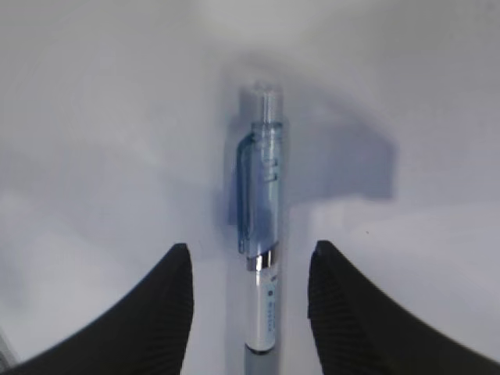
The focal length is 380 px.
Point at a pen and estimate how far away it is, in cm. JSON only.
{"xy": [259, 154], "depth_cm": 13.0}
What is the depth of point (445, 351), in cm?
6.5
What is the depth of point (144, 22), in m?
0.130
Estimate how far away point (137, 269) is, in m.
0.152
